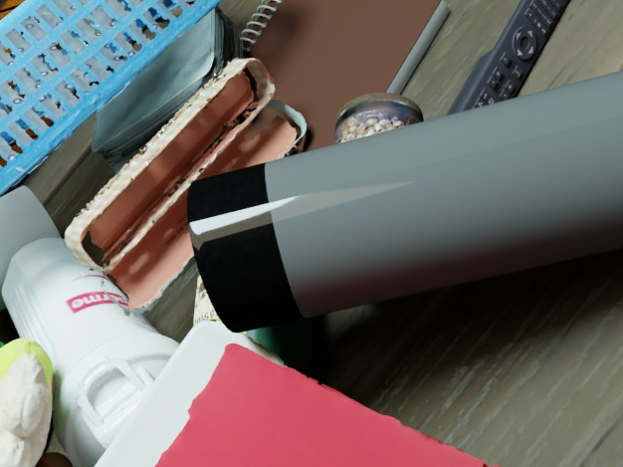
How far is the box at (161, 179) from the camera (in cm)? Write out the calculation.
Edge pixels: (269, 72), (89, 267)
True size: about 17.2 cm
Size in pixels = sqrt((269 - 89)^2 + (267 - 72)^2) = 265 px
Focal length: about 910 px
Depth = focal length * true size / size in pixels = 910 * 17.2 / 265 = 59.1 cm
